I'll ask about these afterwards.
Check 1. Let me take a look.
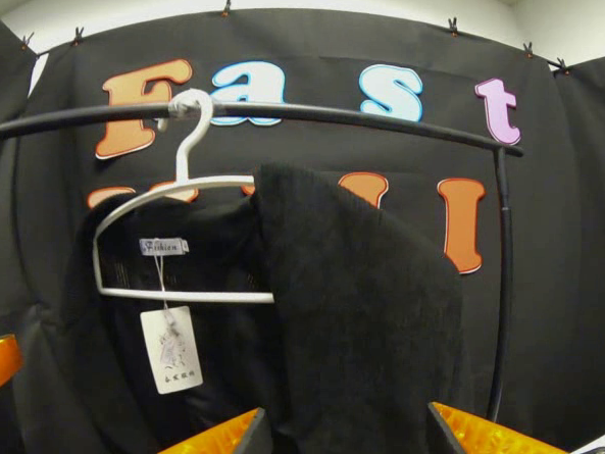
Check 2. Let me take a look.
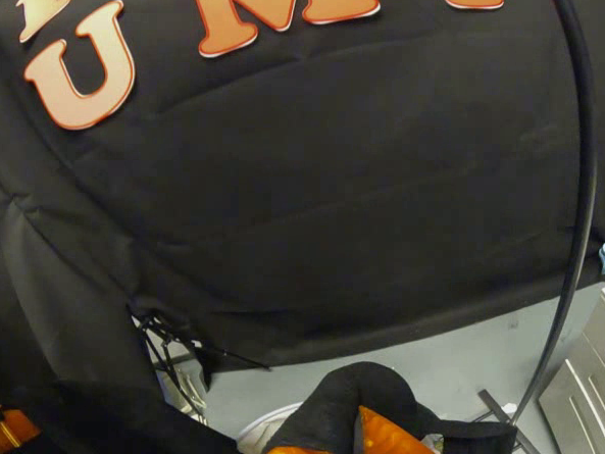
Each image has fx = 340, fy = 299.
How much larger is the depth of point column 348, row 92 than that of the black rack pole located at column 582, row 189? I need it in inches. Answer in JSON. {"estimate_in": 15.3}
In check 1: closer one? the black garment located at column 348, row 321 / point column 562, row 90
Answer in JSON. {"estimate": "black garment located at column 348, row 321"}
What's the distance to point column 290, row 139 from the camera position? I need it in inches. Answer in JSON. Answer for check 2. {"estimate_in": 27.5}
